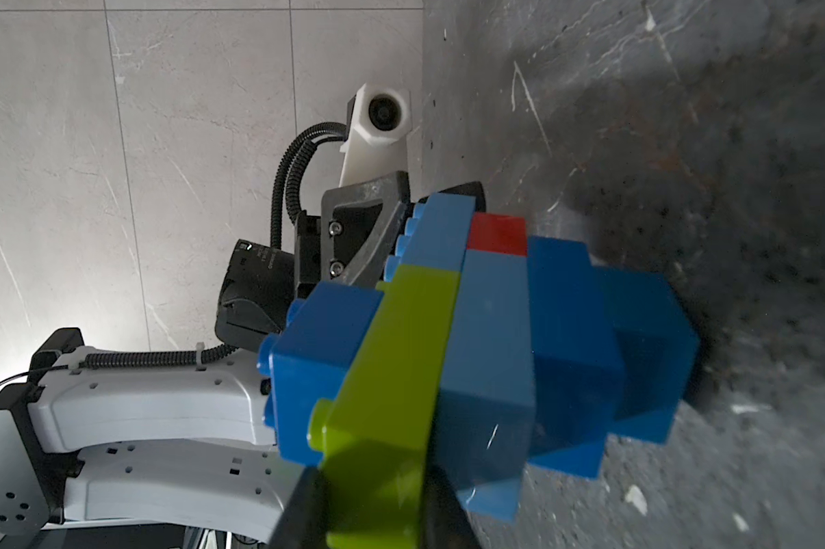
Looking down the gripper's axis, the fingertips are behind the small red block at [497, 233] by 0.059 meters.
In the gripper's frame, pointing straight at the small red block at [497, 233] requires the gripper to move up.
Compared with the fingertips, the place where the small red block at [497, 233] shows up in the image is higher.
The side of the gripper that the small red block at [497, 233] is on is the right.
